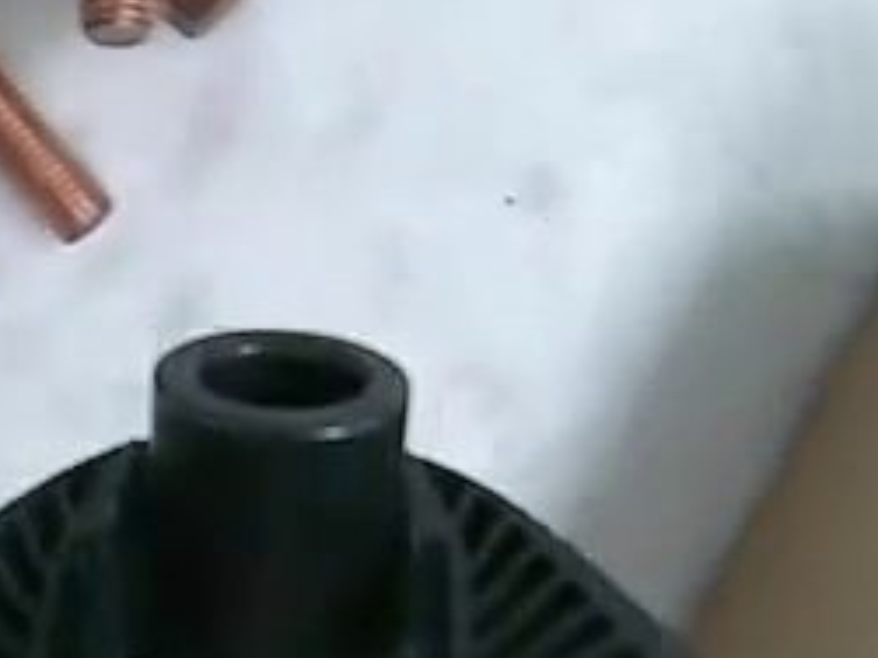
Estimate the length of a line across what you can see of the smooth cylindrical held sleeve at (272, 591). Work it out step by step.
True size ≈ 2.0 cm
Endpoints: (147, 587), (409, 597)
Size in the image = √((409 - 147)² + (597 - 587)²) = 262 px
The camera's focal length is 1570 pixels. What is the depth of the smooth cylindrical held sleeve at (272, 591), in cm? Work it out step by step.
Distance = focal length · true size / size in the image = 1570 · 2.0 / 262 = 12.0 cm
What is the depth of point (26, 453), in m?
0.212
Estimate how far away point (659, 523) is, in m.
0.231
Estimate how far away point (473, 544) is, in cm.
11.7
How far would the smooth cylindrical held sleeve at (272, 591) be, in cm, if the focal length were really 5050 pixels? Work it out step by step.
Distance = focal length · true size / size in the image = 5050 · 2.0 / 262 = 38.5 cm
